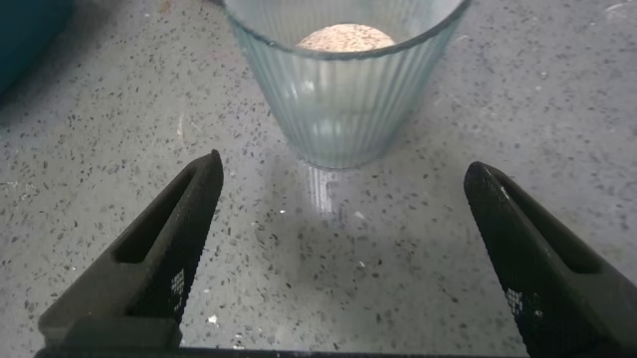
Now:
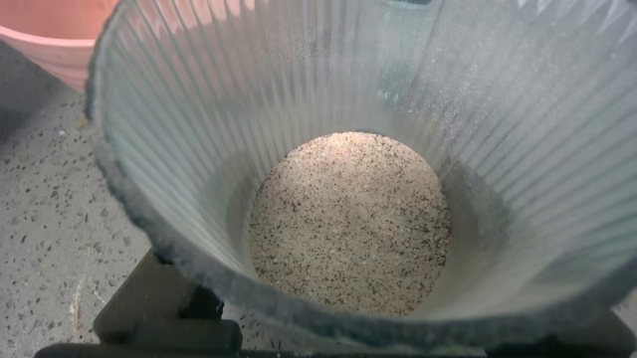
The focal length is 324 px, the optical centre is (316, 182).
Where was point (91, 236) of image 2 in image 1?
[182, 88]
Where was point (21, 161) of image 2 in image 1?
[122, 37]
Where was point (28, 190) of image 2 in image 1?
[132, 57]
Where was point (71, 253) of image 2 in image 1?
[171, 98]
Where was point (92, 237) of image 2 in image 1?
[183, 88]
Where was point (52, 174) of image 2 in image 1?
[146, 46]
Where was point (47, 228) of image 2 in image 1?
[151, 82]
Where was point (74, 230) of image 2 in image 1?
[170, 84]
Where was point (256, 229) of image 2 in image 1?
hidden
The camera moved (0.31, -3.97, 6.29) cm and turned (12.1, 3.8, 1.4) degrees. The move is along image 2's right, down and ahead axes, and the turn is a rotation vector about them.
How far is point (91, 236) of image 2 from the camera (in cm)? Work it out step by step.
In image 1: (182, 88)
Lens distortion: small
With the camera's turn undone = (182, 88) rotated by (-12.1, -3.8, -1.4) degrees = (160, 161)
Parallax in y = 161 - 236 = -75 px
Pixels from centre = 161 - 182 = -21 px
Depth = (focal length * move down - pixels from centre * move ahead) / parallax = (324 * (-3.97) - (-21) * 6.29) / (-75) = (-1286.28 - (-132.09)) / (-75) = -1154.19 / (-75) = 15.4 cm
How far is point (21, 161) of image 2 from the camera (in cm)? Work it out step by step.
In image 1: (122, 37)
Lens distortion: small
With the camera's turn undone = (122, 37) rotated by (-12.1, -3.8, -1.4) degrees = (103, 114)
Parallax in x = 103 - 21 = 82 px
Pixels from centre = 103 - 316 = -213 px
Depth = (focal length * move right - pixels from centre * move ahead) / parallax = (324 * 0.31 - (-213) * 6.29) / 82 = (100.44 - (-1339.77)) / 82 = 1440.21 / 82 = 17.6 cm
